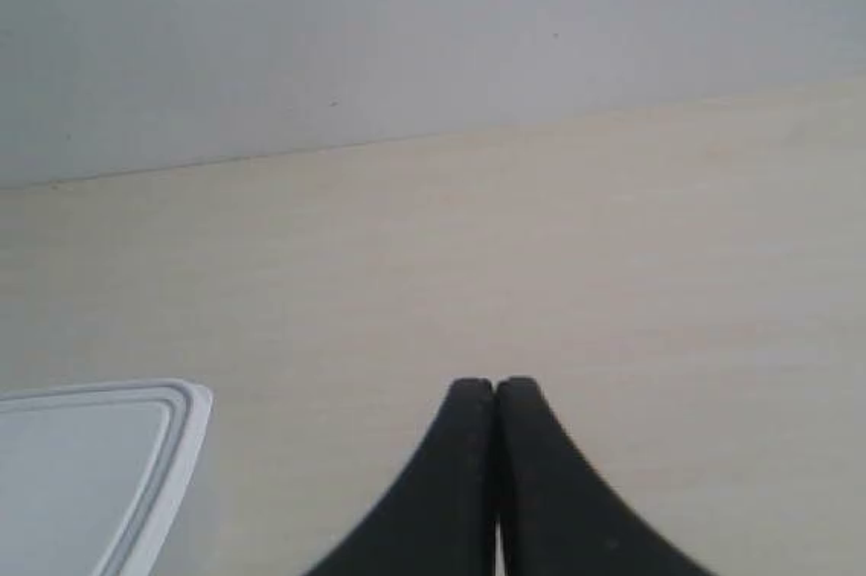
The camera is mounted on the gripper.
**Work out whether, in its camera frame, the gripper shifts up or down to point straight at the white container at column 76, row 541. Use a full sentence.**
For the fingers to point right at the white container, the wrist-cam view says move down.

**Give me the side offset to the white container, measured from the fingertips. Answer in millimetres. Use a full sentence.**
The TCP must translate sideways to align with the white container, by 150 mm to the left.

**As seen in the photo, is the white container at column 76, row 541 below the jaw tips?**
Yes.

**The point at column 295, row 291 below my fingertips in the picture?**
No.

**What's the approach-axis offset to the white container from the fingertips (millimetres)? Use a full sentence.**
Only counting the approach direction, the white container is forward of the fingertip plane by 120 mm.

